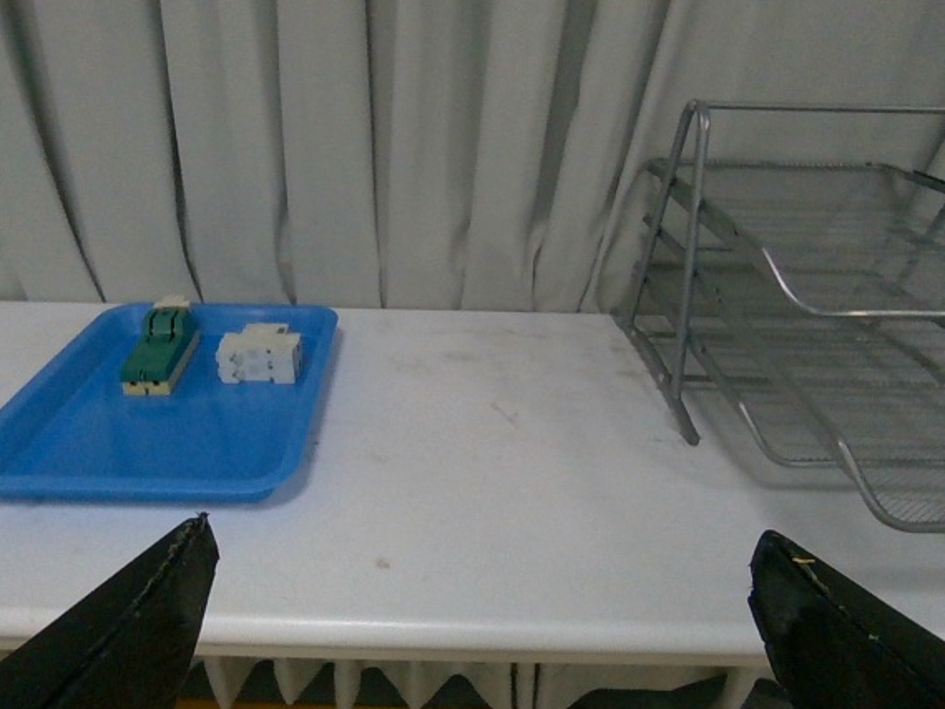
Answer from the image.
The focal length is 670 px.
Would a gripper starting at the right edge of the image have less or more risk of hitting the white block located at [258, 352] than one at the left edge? less
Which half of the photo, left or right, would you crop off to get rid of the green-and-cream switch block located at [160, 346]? left
